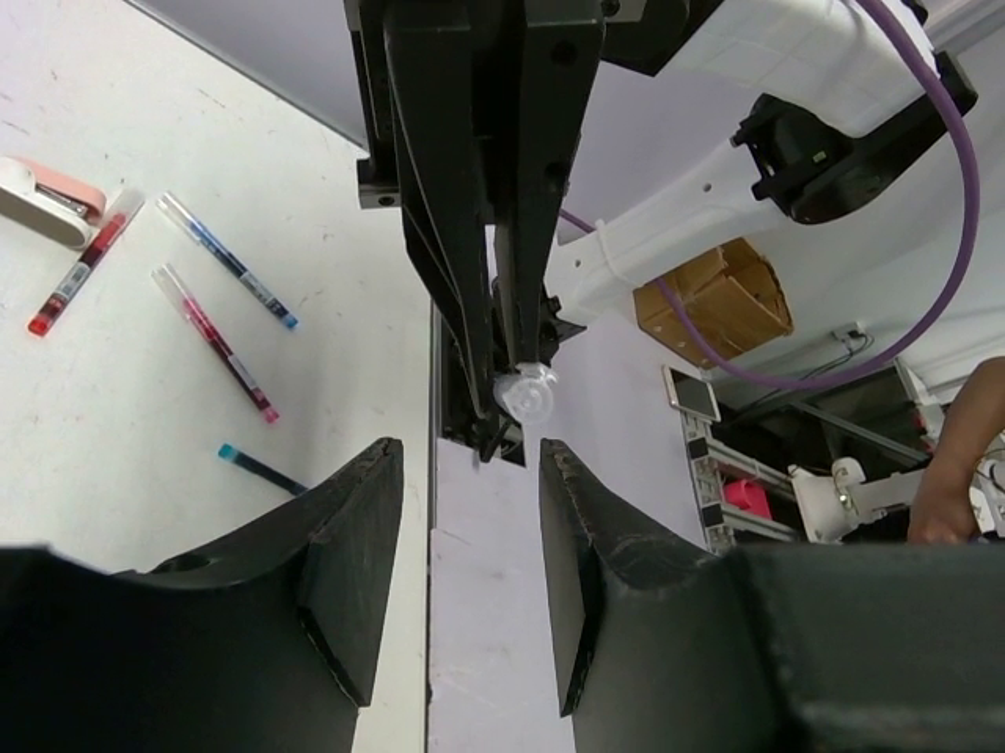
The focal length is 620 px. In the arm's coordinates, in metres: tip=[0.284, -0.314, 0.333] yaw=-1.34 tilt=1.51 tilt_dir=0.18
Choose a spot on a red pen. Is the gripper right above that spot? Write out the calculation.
Red pen: pixel (127, 204)
Where the gripper would land: (101, 647)
Error right in the picture ≈ -0.087 m (measured in the arm's xy plane; from this camera angle, the point appears right of the landing spot)
Error up in the picture ≈ 0.297 m
Picture right, in the arm's axes = (cos(yaw), sin(yaw)) = (cos(-1.34), sin(-1.34)) = (0.229, -0.973)
Picture up, in the arm's axes = (-sin(yaw), cos(yaw)) = (0.973, 0.229)
Move = error right × picture right + error up × picture up = -0.087 × (0.229, -0.973) + 0.297 × (0.973, 0.229) = (0.269, 0.153) m
Target = tip + move = (0.284, -0.314) + (0.269, 0.153) = (0.553, -0.161) m
Distance to move = √(0.269² + 0.153²) = 0.309 m
Lined up (within 0.02 m)? 0.309 ≥ 0.02, so no
